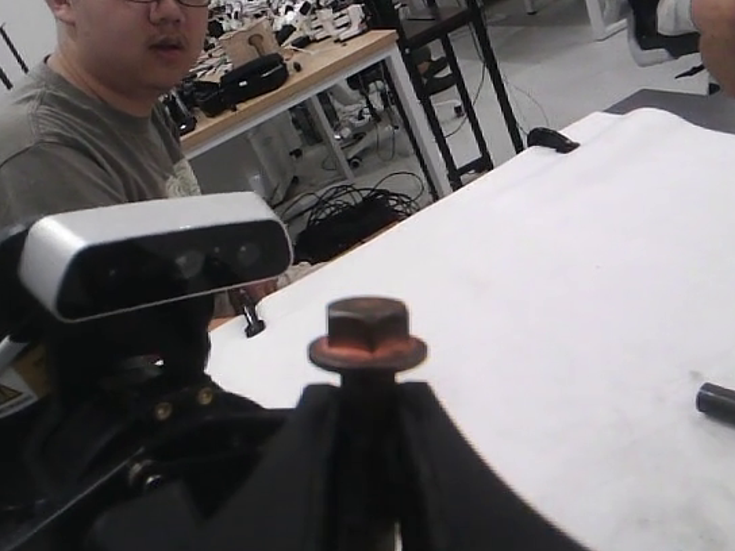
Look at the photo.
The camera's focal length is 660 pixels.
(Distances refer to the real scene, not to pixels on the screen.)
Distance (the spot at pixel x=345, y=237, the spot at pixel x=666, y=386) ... 176 centimetres
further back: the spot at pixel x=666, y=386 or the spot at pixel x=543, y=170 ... the spot at pixel x=543, y=170
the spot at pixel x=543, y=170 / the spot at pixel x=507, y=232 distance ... 12 centimetres
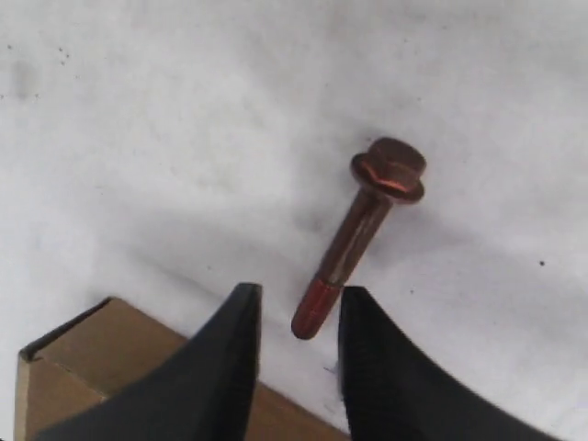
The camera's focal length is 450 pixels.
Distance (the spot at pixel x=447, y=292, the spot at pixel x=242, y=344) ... 7 centimetres
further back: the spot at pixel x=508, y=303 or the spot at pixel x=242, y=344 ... the spot at pixel x=508, y=303
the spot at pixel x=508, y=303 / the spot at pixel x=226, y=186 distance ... 9 centimetres
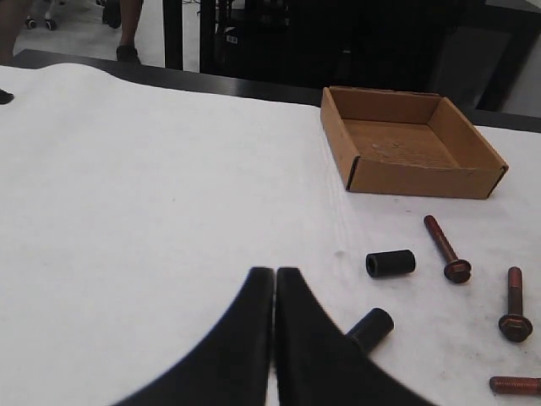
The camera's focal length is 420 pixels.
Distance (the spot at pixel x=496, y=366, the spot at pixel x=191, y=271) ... 21 centimetres
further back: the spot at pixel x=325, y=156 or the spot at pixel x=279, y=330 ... the spot at pixel x=325, y=156
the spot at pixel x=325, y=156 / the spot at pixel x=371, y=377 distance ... 39 centimetres
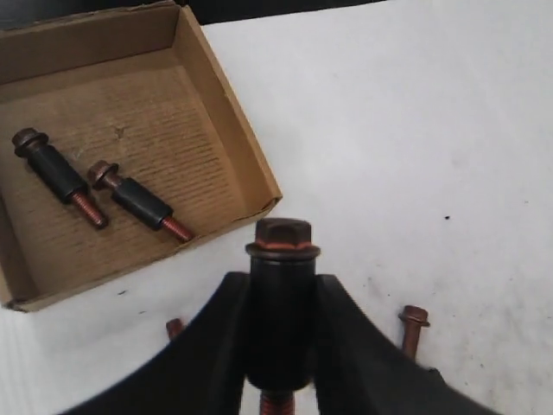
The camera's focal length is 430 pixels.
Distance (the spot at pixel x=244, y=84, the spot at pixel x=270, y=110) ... 3 centimetres
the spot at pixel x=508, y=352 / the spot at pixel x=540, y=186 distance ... 14 centimetres
